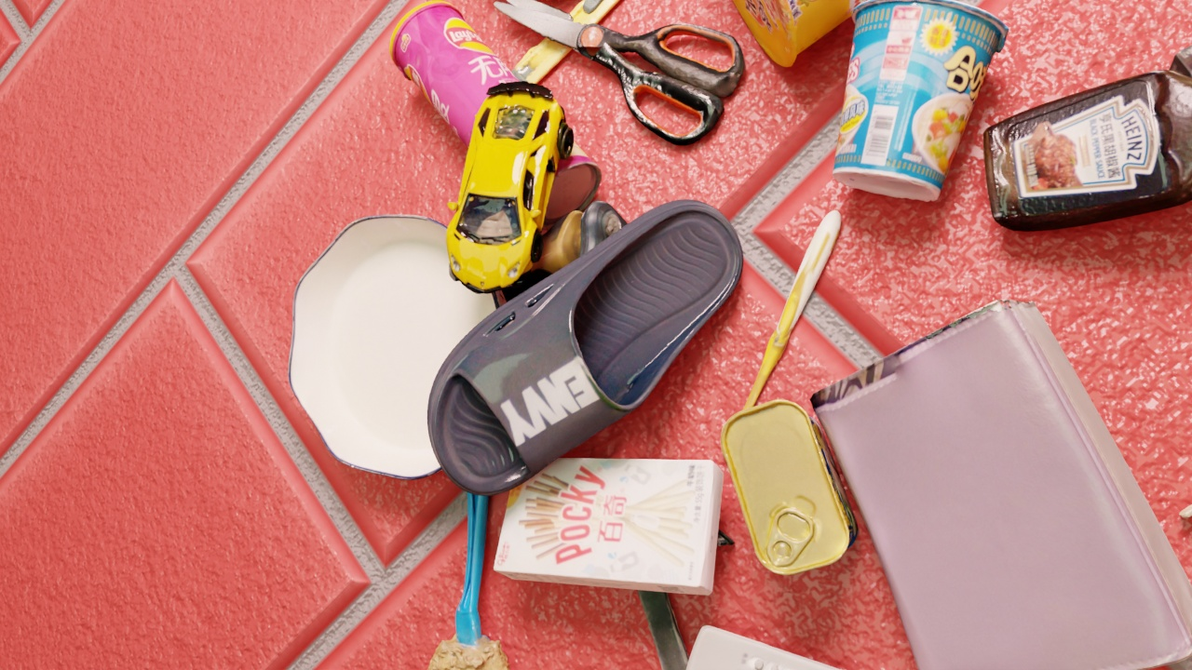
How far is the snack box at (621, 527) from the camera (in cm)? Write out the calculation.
Endpoints: (504, 512), (719, 528)
True size ≈ 14.8 cm
Size in pixels = √((719 − 504)² + (528 − 512)²) = 216 px
Focal length ≈ 850 px
Depth = focal length × true size ÷ size in pixels = 850 × 14.8 ÷ 216 = 58.2 cm
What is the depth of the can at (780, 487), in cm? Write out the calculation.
Endpoints: (762, 403), (818, 568)
True size ≈ 11.2 cm
Size in pixels = √((818 − 762)² + (568 − 403)²) = 174 px
Depth = focal length × true size ÷ size in pixels = 850 × 11.2 ÷ 174 = 54.7 cm
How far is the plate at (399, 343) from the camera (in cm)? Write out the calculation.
Endpoints: (391, 215), (391, 477)
True size ≈ 20.5 cm
Size in pixels = 477 − 215 = 262 px
Depth = focal length × true size ÷ size in pixels = 850 × 20.5 ÷ 262 = 66.5 cm
